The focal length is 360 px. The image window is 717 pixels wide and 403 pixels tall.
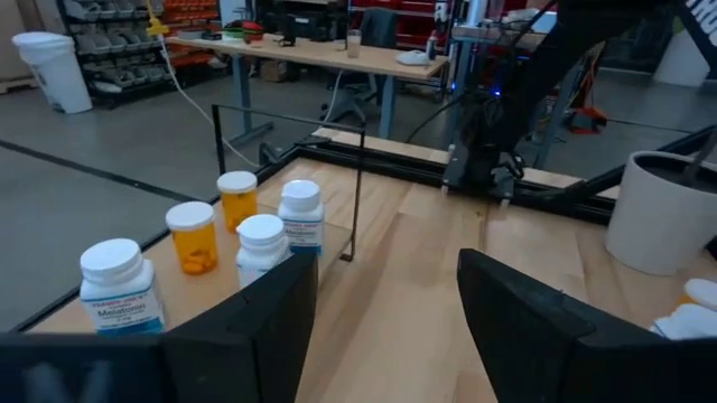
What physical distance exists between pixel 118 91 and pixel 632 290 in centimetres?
429.6

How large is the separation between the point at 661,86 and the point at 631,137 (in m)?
2.701

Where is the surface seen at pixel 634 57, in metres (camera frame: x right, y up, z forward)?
(3.951, 2.130, 5.176)

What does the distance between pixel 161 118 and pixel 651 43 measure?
628.1 cm

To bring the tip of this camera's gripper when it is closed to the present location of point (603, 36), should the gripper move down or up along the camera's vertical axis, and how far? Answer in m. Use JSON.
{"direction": "up", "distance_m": 0.202}

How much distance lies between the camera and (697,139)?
504mm

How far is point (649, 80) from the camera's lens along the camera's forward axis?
5248 mm

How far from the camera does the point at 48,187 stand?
7.133 feet

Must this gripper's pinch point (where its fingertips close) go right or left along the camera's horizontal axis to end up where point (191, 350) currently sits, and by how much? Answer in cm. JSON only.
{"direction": "left", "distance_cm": 2.9}

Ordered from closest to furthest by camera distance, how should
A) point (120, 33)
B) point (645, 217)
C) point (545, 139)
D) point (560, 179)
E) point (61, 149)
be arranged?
point (645, 217) < point (560, 179) < point (545, 139) < point (61, 149) < point (120, 33)

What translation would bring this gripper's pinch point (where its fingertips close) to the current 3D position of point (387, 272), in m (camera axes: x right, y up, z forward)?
(0.024, -0.069, 0.367)

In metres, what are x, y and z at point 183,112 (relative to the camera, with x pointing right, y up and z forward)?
(-1.723, 0.899, 3.497)

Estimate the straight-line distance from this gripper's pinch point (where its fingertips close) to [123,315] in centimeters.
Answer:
27.8

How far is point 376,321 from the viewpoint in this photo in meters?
0.405

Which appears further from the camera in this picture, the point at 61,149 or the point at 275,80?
the point at 275,80

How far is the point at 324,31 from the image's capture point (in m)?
2.618

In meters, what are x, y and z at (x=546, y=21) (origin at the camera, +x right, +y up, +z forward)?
(1.048, 1.038, 2.032)

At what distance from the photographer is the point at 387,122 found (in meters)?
2.573

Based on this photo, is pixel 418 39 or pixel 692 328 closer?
pixel 692 328

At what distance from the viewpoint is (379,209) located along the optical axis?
608 mm

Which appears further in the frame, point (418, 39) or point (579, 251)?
point (418, 39)

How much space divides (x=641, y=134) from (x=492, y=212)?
155.35 inches

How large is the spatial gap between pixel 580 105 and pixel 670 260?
3822mm

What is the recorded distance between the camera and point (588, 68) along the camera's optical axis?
332.2cm

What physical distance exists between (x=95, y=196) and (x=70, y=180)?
0.312m

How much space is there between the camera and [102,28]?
3525 mm

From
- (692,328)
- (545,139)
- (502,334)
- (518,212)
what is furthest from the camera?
(545,139)
